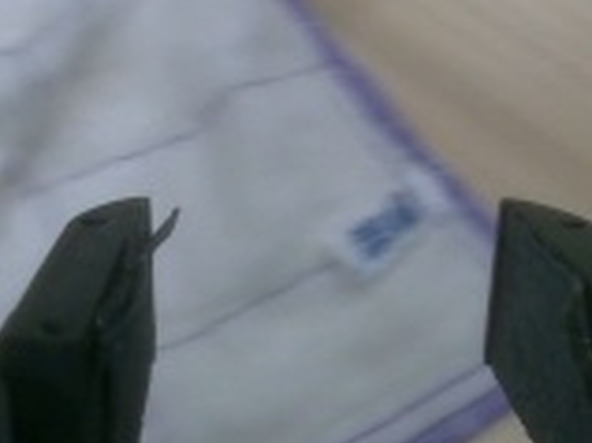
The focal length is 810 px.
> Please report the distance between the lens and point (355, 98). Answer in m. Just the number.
0.201
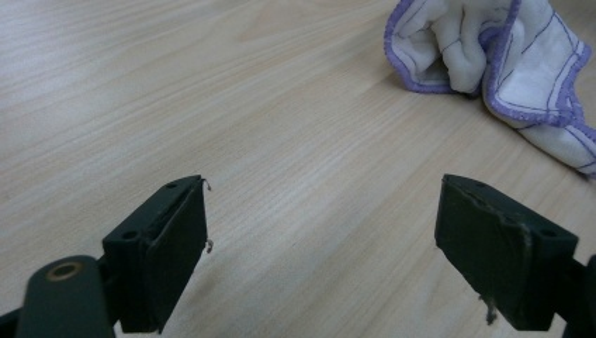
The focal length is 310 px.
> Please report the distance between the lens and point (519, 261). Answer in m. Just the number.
0.062
